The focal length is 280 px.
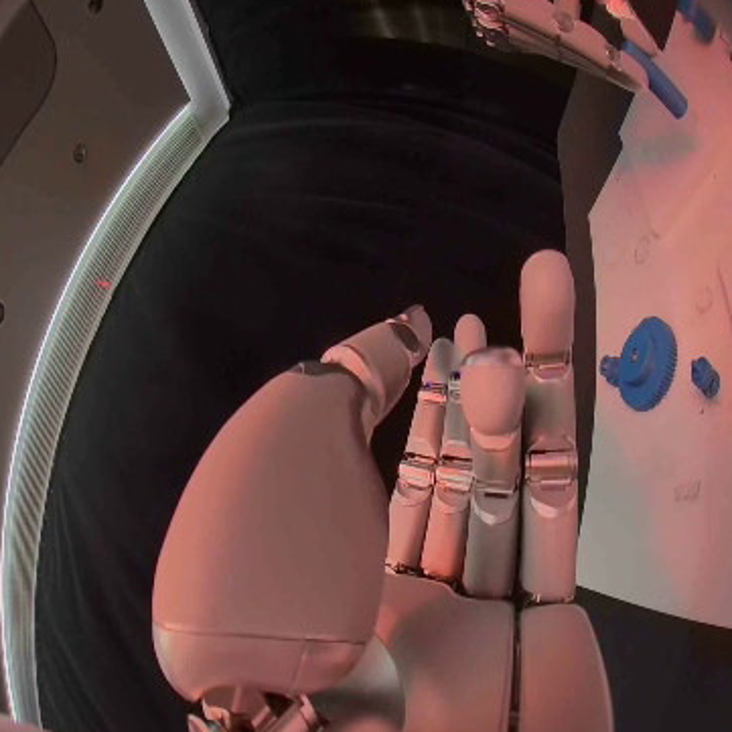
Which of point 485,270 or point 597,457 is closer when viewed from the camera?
point 597,457

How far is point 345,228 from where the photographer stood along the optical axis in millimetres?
782

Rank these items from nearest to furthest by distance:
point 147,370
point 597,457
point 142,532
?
point 597,457, point 142,532, point 147,370

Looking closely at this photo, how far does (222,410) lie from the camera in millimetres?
672

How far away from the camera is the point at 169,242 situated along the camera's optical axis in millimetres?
1094

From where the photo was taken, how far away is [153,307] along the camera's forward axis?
0.94 metres

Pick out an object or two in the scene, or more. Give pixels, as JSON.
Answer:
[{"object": "gear", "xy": [645, 357]}]

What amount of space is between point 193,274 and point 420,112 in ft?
3.36

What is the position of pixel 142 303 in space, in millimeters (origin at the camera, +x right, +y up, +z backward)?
(-986, 256, -987)

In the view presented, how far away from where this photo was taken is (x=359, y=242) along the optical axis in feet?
2.45

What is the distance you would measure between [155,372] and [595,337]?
1.15 meters

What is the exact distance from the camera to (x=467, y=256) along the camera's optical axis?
2.143 feet

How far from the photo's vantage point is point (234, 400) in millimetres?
673

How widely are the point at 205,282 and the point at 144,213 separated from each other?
1034mm

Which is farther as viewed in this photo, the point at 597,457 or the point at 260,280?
the point at 260,280

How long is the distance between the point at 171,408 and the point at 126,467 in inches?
10.81

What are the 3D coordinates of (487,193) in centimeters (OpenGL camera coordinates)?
(35.3, 41.6, -71.9)

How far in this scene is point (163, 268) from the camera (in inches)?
40.25
